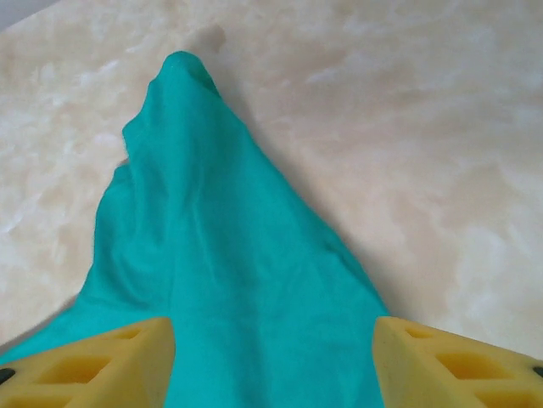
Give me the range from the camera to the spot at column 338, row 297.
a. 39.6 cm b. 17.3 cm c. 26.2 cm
b. 17.3 cm
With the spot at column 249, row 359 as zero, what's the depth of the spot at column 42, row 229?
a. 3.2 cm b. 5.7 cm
b. 5.7 cm
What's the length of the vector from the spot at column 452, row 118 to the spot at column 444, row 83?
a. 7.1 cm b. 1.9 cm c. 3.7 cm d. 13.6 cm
b. 1.9 cm
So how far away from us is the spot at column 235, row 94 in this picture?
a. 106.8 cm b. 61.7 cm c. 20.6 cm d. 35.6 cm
c. 20.6 cm
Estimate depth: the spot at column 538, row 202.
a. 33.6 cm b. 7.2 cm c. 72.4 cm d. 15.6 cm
d. 15.6 cm
